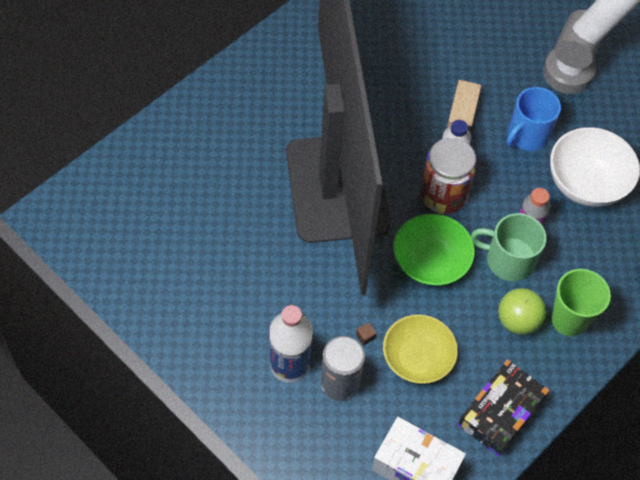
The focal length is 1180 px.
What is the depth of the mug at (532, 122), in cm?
217.6
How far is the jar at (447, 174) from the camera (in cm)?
221.8
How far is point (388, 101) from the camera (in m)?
2.250
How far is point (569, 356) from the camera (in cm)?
200.2
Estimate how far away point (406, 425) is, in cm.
186.2
